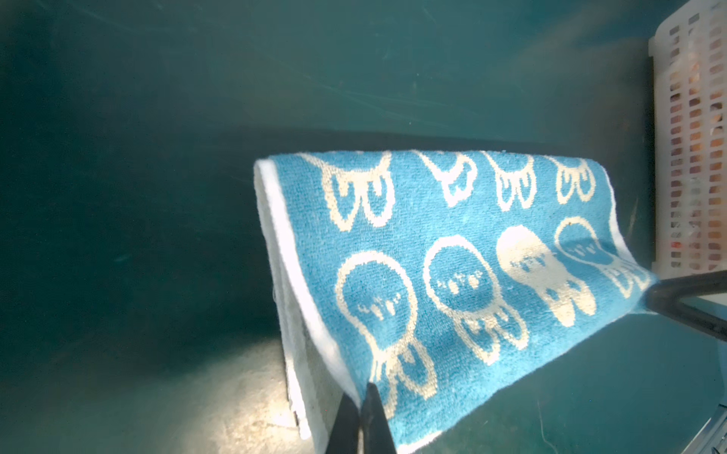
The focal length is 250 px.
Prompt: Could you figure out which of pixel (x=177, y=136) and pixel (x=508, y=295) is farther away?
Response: Pixel (x=508, y=295).

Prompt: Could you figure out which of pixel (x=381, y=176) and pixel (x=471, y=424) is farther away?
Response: Pixel (x=471, y=424).

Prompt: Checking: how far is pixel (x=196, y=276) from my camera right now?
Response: ~11.4 centimeters.

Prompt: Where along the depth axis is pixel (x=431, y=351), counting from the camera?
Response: ~11.5 centimeters.

